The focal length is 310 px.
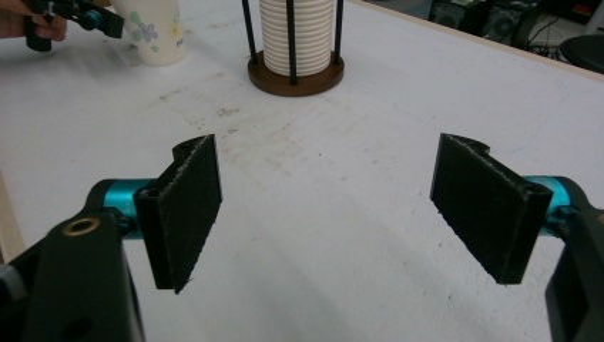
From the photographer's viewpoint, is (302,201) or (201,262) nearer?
(201,262)

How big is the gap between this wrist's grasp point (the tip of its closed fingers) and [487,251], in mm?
53

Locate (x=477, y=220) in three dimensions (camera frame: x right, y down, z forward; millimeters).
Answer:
(51, 14, 89)

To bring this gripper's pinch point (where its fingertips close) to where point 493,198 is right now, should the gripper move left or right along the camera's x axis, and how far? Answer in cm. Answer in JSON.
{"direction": "right", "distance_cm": 4.3}

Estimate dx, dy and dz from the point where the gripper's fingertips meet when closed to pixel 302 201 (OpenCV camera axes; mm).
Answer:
(-8, 13, 107)

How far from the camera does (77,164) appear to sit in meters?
0.25

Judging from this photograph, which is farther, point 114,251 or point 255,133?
point 255,133

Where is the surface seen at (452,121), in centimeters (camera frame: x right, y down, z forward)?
(13.8, -4.5, 28.0)

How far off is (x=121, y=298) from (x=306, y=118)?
0.817 ft

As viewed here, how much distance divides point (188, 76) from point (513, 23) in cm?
162.2

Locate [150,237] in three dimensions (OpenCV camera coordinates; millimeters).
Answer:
(-36, 16, 74)

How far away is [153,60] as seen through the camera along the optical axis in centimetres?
35.7

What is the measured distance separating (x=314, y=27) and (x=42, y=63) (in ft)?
1.10

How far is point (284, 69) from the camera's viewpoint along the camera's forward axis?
0.31 m

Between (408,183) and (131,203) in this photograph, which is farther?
(408,183)

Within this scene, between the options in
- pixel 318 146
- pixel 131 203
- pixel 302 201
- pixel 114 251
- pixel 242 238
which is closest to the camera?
pixel 114 251

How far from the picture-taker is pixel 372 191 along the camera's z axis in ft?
0.74

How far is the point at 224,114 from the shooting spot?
11.55 inches

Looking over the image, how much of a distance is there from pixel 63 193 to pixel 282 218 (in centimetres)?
16.6

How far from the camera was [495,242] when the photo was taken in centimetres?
8.2

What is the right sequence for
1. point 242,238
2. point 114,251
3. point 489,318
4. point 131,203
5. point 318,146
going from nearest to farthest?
point 114,251
point 131,203
point 489,318
point 242,238
point 318,146

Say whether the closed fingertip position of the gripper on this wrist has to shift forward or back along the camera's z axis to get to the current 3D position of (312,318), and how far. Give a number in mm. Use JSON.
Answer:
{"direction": "forward", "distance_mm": 51}

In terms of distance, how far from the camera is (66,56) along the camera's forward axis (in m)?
0.39

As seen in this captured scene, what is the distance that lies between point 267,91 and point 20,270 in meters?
0.27

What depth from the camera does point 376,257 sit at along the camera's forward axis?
188mm

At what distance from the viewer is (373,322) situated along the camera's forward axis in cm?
16.2

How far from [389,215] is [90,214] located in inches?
6.94
